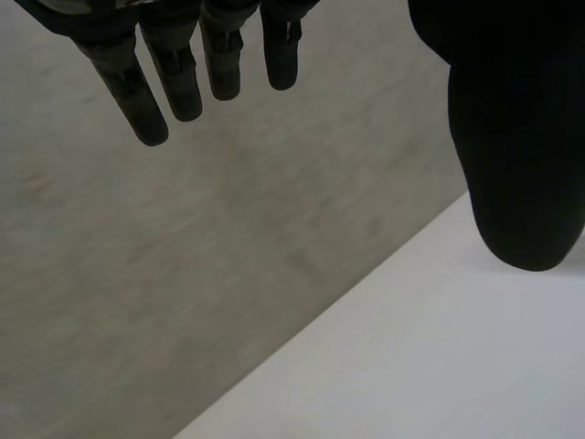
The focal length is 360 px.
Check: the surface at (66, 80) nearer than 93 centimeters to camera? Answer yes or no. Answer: yes
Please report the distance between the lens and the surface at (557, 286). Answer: 39.2 centimeters
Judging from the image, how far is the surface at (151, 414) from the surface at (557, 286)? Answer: 55.9 centimeters
